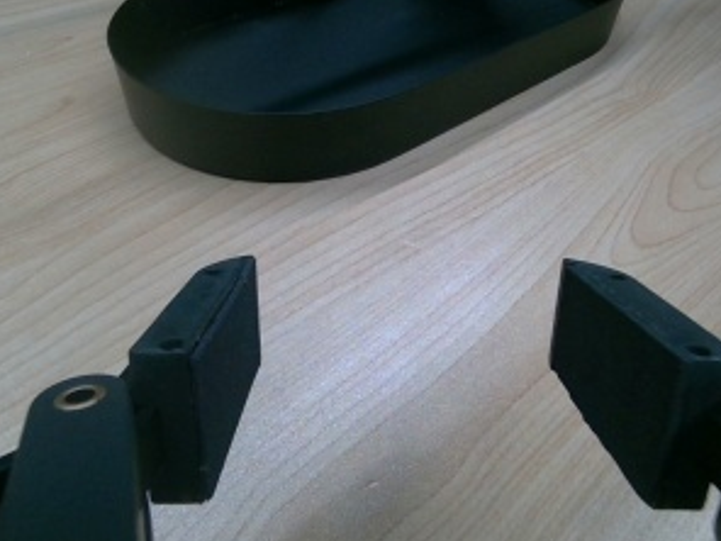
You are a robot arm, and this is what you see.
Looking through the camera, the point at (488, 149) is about 8.9 inches away.
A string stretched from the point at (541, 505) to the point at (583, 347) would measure 2.3 inches.
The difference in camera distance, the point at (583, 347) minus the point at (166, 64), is -6.6 inches.
